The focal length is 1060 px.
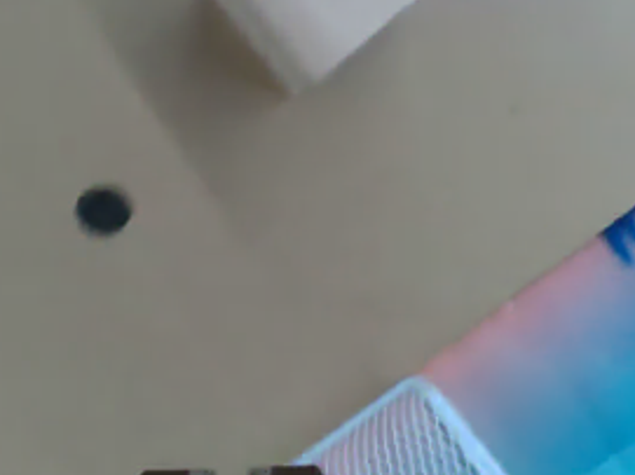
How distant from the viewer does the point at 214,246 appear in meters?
0.446

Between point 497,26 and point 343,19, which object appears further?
point 497,26

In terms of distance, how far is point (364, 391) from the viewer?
18.16 inches

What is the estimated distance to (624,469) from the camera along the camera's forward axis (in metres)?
0.488

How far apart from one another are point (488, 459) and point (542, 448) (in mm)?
27

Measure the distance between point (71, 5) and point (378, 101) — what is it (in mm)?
135

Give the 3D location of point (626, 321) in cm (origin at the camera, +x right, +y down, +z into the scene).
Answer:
(13.7, 3.7, 48.4)

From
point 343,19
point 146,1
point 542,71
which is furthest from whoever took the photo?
point 542,71

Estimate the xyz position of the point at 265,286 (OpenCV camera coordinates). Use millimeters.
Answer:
(-22, 21, 450)

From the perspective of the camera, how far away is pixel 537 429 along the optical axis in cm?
48.0

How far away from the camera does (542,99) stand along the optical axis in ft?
1.527

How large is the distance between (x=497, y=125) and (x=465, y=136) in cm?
1.5

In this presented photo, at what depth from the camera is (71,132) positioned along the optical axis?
0.433m

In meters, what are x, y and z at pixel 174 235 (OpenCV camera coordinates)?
(-0.060, -0.001, 0.443)

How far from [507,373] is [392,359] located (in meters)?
0.053

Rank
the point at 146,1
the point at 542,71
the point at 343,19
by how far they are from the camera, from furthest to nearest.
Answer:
the point at 542,71
the point at 146,1
the point at 343,19

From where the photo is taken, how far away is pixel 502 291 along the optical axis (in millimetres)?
469

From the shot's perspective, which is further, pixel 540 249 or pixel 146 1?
pixel 540 249

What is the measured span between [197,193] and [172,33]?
67 mm

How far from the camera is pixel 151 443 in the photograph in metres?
0.447

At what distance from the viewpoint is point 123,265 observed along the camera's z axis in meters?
0.440

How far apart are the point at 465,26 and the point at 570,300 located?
12.9 centimetres
